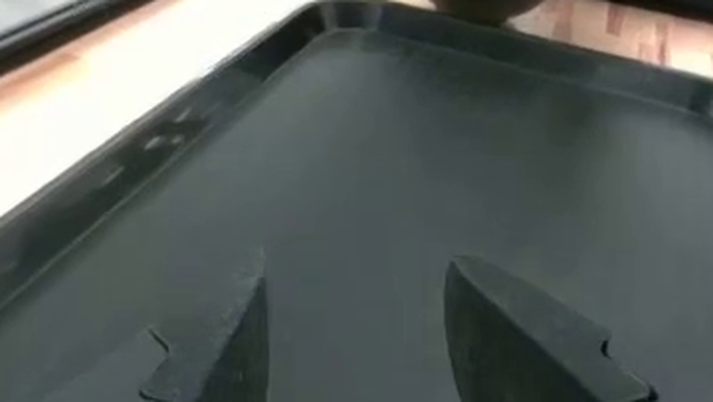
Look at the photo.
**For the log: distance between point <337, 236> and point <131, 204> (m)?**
0.090 m

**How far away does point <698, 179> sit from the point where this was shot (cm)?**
32.4 cm

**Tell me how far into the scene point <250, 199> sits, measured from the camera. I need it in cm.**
28.0 cm

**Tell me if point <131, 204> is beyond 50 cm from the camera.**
no

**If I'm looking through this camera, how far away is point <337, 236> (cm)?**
26.9 cm

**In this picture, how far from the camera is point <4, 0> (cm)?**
227.4 cm

